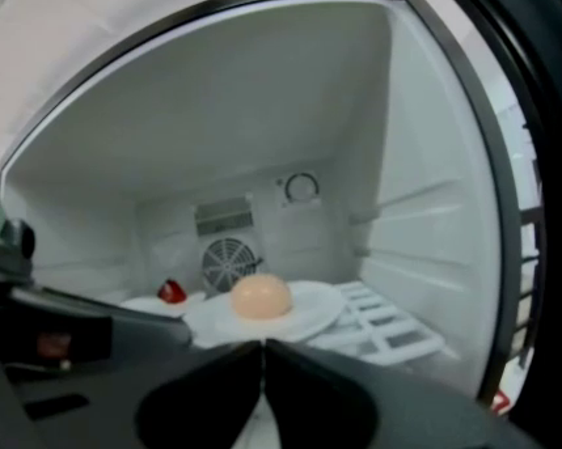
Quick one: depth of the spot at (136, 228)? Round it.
29 centimeters.

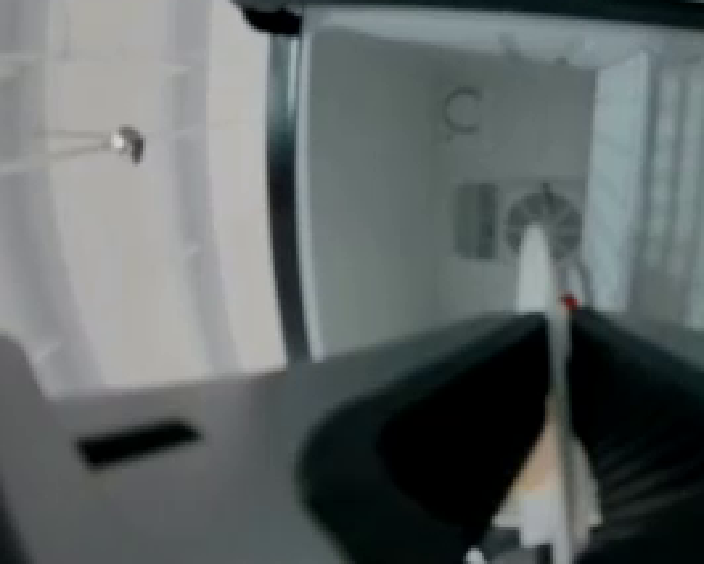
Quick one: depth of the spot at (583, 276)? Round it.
33 centimeters.

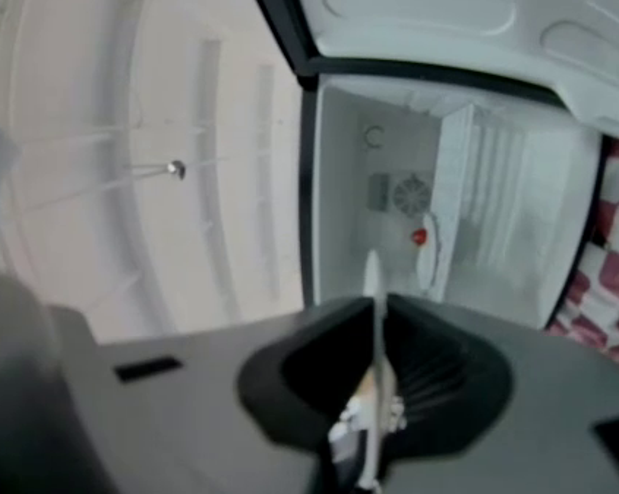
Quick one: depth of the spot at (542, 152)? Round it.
23 centimeters.

